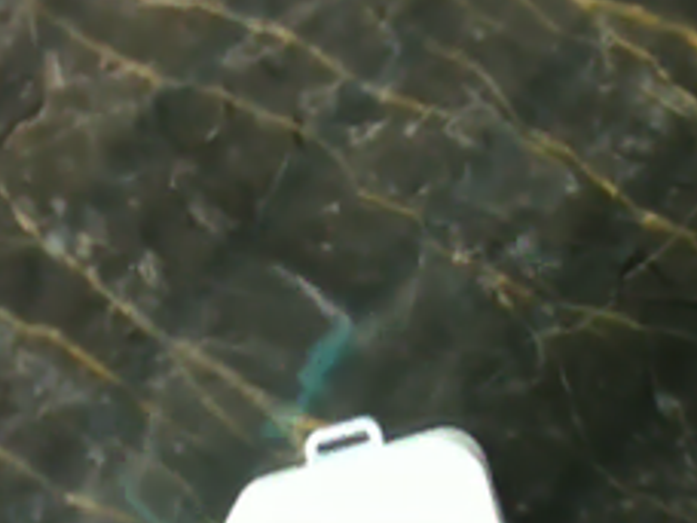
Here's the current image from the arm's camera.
From this vantage point, how far off is the surface at column 19, row 383? Answer in a sentence. Answer: The distance from the camera to the surface at column 19, row 383 is 393 mm.
What's the range from the camera to the surface at column 322, row 347? Answer in a sentence. Answer: From the viewpoint of this photo, the surface at column 322, row 347 is 385 mm away.
Estimate the distance between the camera and the surface at column 298, row 209. Answer in a sentence. Answer: The depth of the surface at column 298, row 209 is 384 mm.
